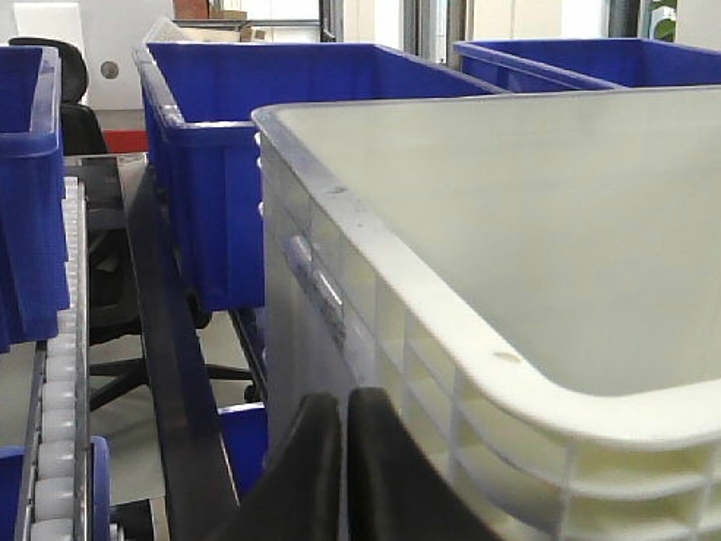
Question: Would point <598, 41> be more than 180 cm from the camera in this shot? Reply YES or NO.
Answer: NO

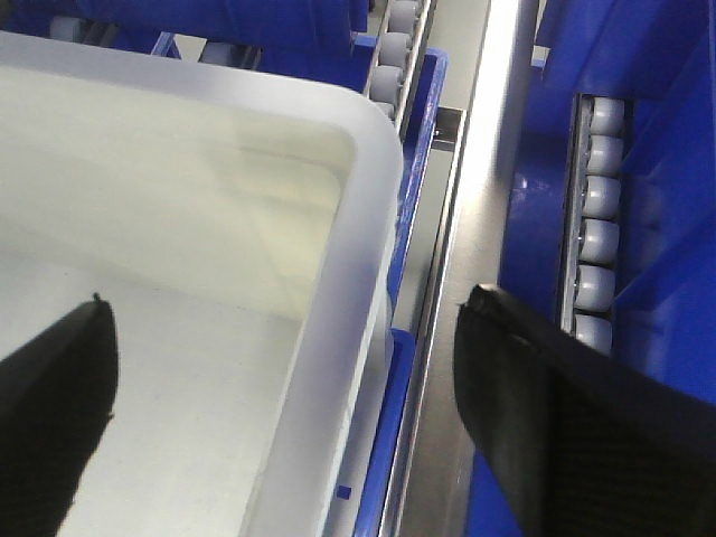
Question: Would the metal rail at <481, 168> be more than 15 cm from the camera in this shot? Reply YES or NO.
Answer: YES

